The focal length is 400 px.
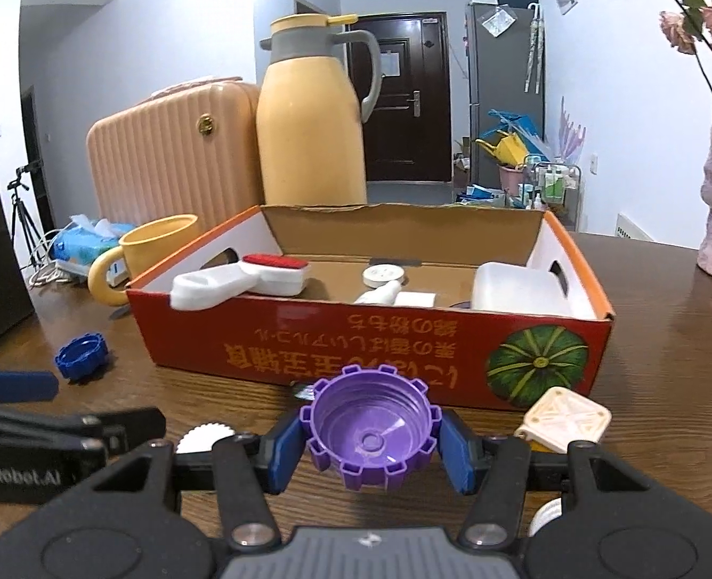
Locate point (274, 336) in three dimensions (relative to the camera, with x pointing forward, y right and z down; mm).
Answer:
(239, -50, 28)

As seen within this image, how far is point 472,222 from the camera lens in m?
0.40

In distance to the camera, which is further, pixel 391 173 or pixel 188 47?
pixel 391 173

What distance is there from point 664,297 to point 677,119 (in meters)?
0.85

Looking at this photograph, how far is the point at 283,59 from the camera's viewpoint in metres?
0.44

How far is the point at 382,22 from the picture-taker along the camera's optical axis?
3820 millimetres

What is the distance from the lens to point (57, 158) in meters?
3.08

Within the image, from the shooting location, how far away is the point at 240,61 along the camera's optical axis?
2.38 meters

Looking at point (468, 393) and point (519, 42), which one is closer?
point (468, 393)

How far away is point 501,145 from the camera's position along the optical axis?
7.822 ft

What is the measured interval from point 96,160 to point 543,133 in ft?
9.22

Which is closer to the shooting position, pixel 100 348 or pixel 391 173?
pixel 100 348

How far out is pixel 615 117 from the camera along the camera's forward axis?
1210mm

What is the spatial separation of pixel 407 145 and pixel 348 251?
4277 millimetres

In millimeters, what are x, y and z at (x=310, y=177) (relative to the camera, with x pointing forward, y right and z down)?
(480, -56, -140)

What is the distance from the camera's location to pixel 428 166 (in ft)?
14.43

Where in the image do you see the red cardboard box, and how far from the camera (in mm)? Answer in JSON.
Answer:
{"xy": [370, 350], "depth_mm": 225}

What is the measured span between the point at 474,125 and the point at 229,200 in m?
2.66
